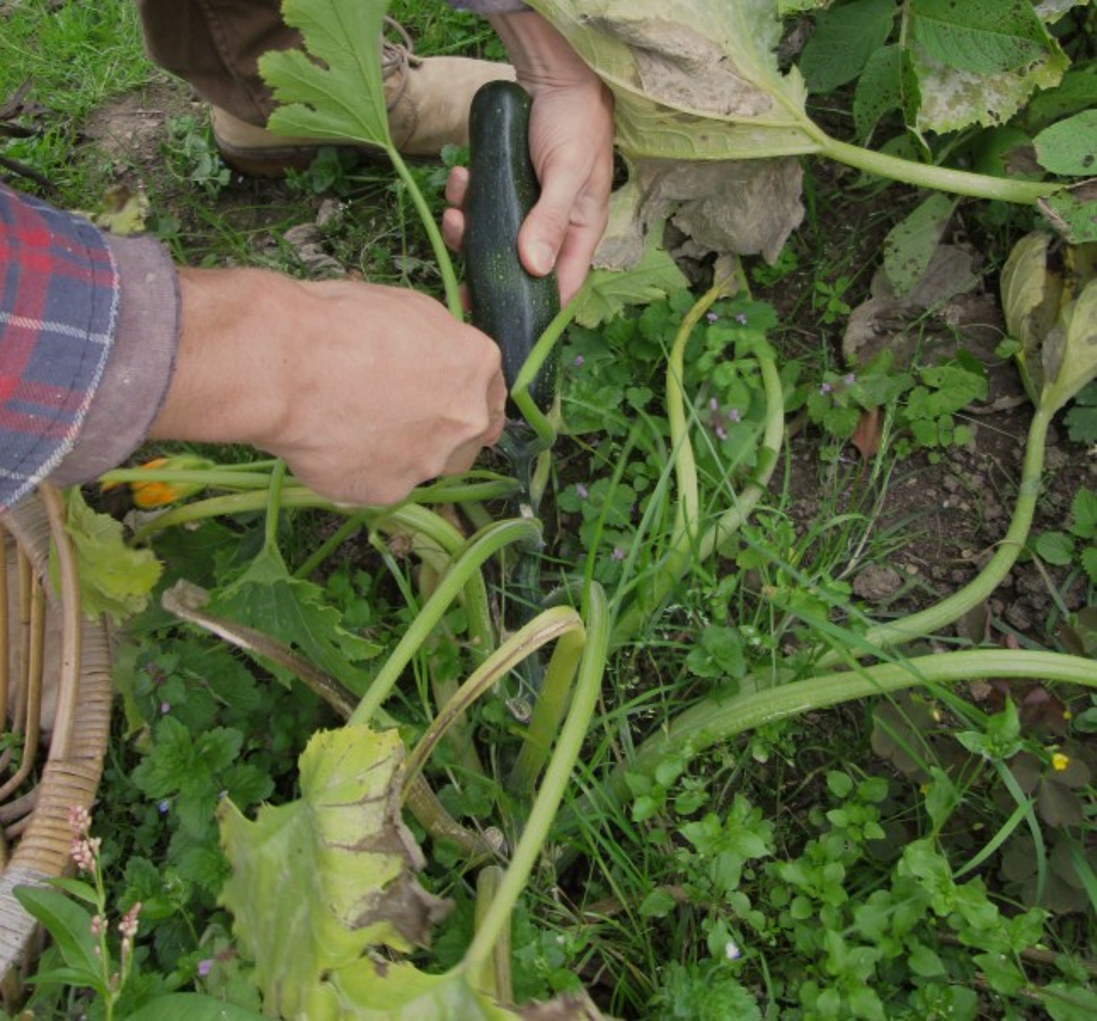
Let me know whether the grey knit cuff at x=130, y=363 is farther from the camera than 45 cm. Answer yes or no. Yes
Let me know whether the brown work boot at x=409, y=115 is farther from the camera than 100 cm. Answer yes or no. Yes
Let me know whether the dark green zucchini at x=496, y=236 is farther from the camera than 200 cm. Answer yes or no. No
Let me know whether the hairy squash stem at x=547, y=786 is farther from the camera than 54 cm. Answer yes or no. Yes
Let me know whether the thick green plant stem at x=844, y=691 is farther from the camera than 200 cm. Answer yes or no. No
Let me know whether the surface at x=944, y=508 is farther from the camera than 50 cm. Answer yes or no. Yes
